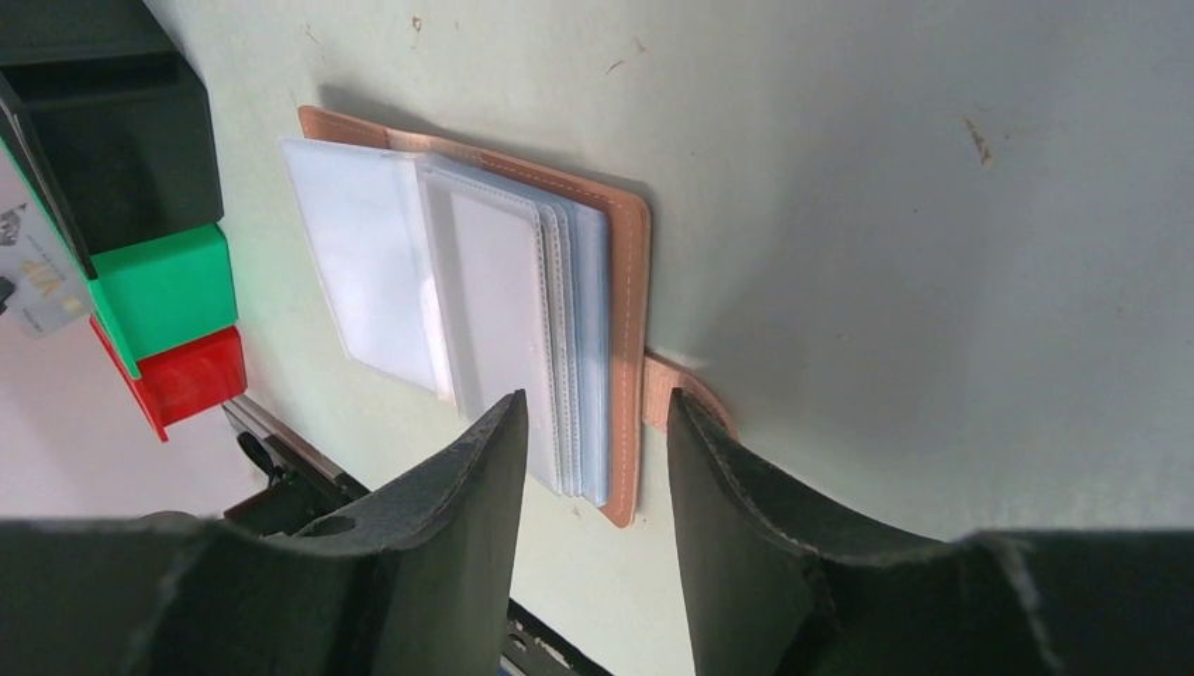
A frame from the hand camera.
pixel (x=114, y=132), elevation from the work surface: 1.8 inches
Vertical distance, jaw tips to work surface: 0.7 inches
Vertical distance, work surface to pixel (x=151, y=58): 0.7 inches
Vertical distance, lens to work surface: 4.0 inches
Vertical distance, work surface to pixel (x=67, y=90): 2.2 inches
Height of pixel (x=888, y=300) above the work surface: 0.0 inches
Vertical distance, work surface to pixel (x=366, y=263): 0.6 inches
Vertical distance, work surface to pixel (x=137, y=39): 0.7 inches
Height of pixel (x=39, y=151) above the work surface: 3.0 inches
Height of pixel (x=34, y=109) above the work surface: 2.8 inches
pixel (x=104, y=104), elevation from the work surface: 1.8 inches
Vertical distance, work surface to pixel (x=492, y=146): 0.0 inches
